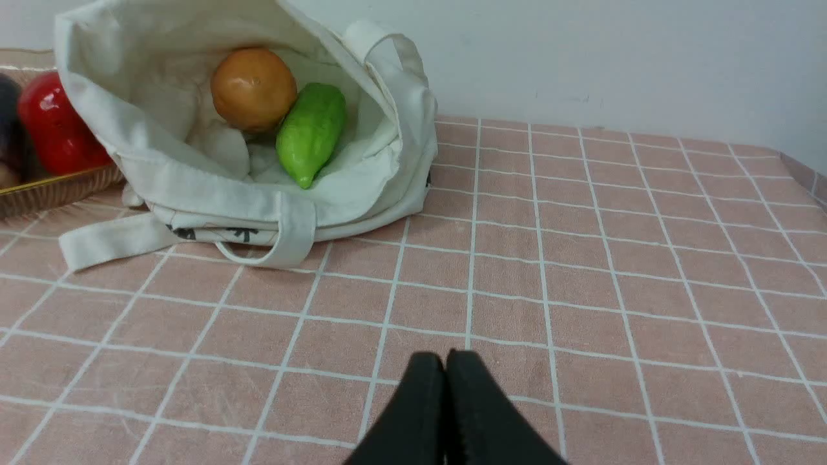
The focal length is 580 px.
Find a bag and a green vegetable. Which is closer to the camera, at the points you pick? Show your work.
Bag: pixel (142, 49), depth: about 34.7 cm
Green vegetable: pixel (314, 121), depth: about 39.7 cm
Comparison: 34.7 < 39.7
Closer to the camera: bag
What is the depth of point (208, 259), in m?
0.34
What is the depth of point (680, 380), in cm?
30.8
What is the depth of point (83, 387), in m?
0.26
